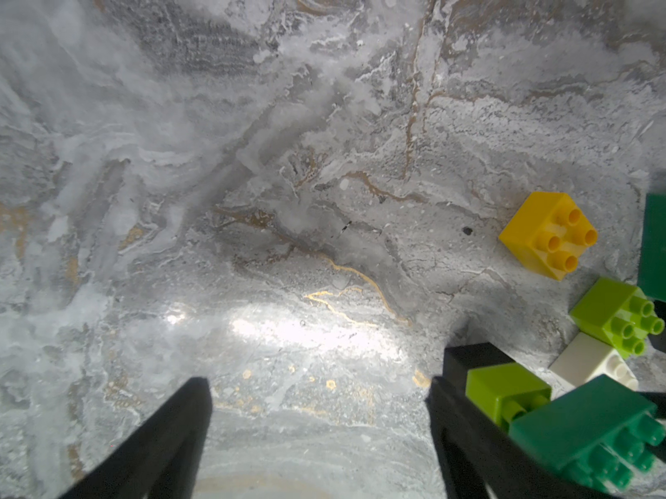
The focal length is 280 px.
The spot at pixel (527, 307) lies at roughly 18.2 cm from the camera.
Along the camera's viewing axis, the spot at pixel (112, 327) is 12.3 cm out.
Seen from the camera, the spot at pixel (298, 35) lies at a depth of 11.8 cm.
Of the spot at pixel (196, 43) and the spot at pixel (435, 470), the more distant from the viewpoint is the spot at pixel (435, 470).
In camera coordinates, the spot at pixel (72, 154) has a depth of 10.6 cm.
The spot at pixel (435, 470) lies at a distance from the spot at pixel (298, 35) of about 24.5 cm.
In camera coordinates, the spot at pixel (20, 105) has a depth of 9.9 cm.
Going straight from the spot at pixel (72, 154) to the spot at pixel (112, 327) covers 7.0 cm.
